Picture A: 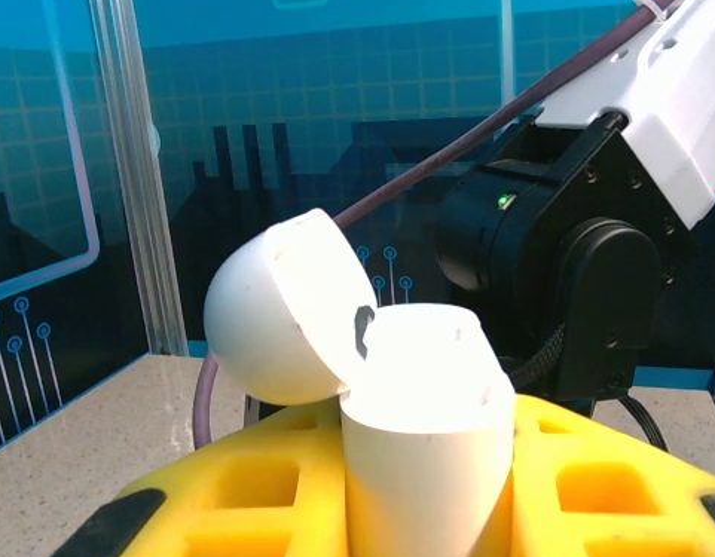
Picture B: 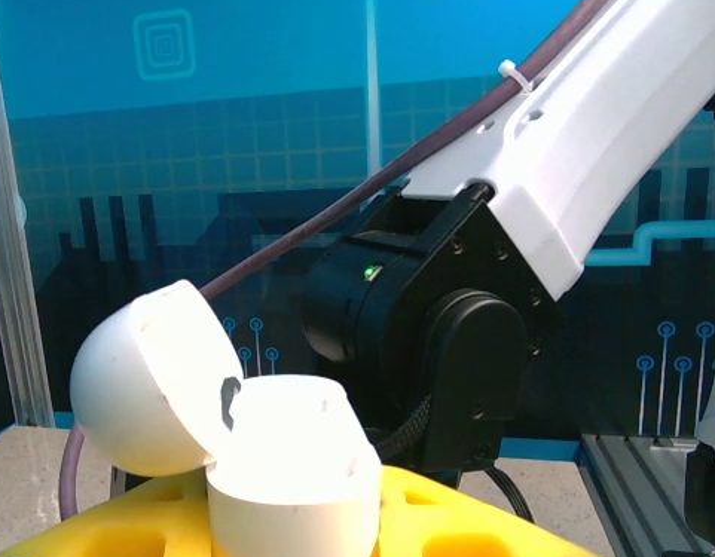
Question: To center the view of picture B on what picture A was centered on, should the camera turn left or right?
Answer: Left

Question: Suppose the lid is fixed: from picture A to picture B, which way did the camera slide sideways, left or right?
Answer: Right

